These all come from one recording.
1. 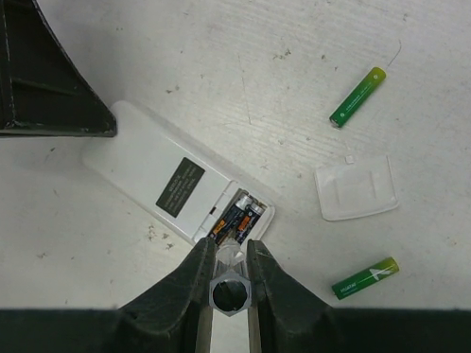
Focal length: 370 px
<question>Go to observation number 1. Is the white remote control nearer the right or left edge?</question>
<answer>left</answer>
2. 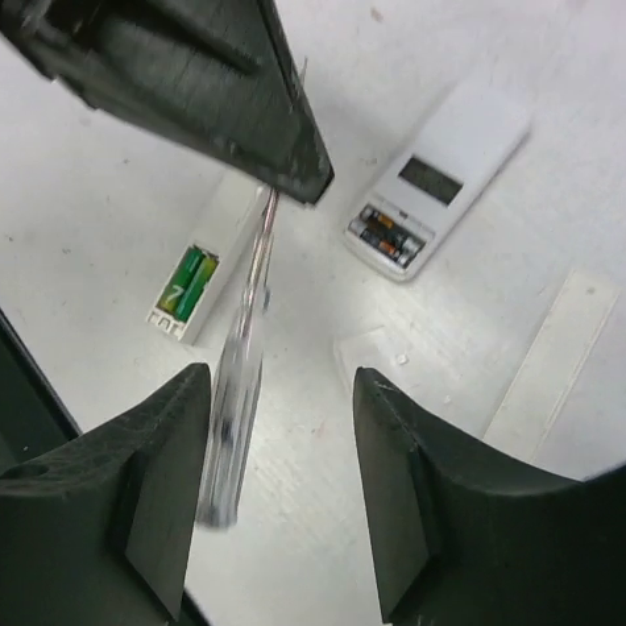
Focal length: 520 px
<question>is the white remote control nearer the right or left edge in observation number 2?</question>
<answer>right</answer>
